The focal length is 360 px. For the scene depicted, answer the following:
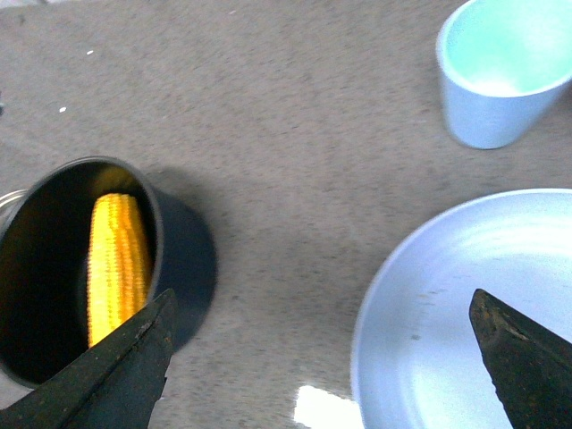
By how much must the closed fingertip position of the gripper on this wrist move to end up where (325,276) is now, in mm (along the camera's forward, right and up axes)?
(177, 23, -22)

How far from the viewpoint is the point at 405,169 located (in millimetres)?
282

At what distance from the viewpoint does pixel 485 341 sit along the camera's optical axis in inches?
3.67

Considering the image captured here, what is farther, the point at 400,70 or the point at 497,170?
the point at 400,70

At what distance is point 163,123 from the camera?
387mm

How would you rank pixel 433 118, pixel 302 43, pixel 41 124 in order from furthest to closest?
pixel 41 124
pixel 302 43
pixel 433 118

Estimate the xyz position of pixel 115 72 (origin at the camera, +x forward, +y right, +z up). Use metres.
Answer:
(0.442, -0.214, 0.183)

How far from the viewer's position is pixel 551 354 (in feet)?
0.245

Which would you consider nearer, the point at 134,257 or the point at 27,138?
the point at 134,257

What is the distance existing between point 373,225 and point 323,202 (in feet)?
0.149

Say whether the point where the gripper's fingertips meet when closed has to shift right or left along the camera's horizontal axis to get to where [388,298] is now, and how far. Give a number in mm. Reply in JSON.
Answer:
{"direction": "right", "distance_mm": 60}

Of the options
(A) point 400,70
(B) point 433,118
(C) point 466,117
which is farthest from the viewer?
(A) point 400,70

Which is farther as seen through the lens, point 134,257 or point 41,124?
point 41,124

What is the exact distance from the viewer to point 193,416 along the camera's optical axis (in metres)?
0.281

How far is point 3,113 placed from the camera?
498 mm

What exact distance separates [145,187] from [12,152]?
1.129ft

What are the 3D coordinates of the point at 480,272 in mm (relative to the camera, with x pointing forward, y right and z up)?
(238, 130, -36)

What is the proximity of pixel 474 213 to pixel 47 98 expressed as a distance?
1.732 feet

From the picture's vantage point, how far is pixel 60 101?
0.462 m

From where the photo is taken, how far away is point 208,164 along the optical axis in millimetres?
349

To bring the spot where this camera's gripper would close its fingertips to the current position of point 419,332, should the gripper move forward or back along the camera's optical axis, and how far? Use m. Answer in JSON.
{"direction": "forward", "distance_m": 0.139}

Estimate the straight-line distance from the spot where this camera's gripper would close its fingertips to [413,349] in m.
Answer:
0.170

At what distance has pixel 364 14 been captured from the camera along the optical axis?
341mm

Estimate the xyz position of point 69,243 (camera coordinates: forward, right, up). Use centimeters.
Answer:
(32.5, -20.0, -2.3)

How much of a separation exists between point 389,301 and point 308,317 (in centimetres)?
6.6

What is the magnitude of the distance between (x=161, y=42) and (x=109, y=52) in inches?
3.27

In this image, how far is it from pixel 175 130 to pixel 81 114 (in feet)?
0.502
